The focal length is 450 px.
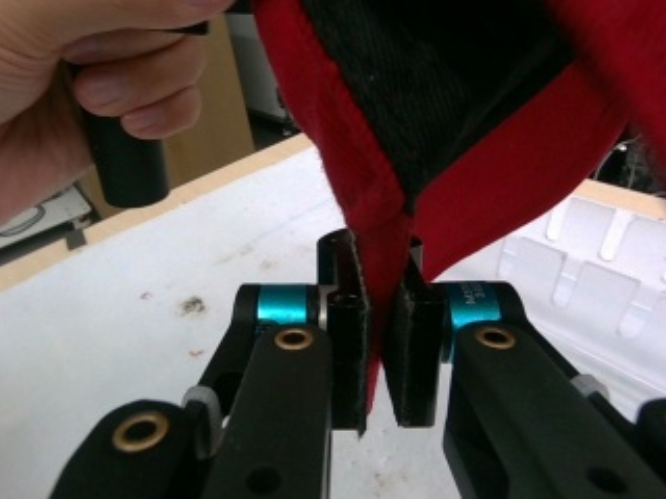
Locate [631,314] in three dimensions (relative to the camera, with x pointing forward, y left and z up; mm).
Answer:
(267, -173, -38)

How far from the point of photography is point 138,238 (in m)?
0.476

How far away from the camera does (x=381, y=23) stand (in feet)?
0.222

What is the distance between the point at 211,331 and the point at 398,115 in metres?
0.304

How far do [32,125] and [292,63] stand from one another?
110mm

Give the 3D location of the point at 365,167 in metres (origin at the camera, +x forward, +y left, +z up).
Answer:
(0.077, -0.005, 0.014)

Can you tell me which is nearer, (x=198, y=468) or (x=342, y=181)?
(x=198, y=468)

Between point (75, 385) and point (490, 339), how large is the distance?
33.1 cm

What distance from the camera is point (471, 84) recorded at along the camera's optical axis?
0.238 ft

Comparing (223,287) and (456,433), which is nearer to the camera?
(456,433)

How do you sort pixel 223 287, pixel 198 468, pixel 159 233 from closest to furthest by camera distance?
pixel 198 468
pixel 223 287
pixel 159 233

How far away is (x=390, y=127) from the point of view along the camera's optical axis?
74 millimetres

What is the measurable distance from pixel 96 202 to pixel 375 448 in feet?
6.005

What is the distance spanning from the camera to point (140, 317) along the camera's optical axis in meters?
0.369

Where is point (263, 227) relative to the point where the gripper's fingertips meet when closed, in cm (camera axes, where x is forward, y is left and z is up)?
(34.9, 7.7, 2.9)

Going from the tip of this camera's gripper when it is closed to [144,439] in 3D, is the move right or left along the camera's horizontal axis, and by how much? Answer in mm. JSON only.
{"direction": "left", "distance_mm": 28}

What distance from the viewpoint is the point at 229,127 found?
6.518 ft

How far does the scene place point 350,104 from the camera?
0.236ft

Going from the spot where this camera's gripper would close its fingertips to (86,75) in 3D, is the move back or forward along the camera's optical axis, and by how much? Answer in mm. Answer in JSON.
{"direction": "forward", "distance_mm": 20}

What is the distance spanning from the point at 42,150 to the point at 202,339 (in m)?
0.221

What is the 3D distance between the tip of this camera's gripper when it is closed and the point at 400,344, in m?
0.030

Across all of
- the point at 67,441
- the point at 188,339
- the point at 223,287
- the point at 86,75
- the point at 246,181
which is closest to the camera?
the point at 86,75

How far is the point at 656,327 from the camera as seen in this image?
25.4 centimetres

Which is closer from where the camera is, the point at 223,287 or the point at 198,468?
the point at 198,468

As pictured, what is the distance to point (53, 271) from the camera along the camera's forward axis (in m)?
0.444

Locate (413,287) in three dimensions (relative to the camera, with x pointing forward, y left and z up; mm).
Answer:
(86, -15, -7)
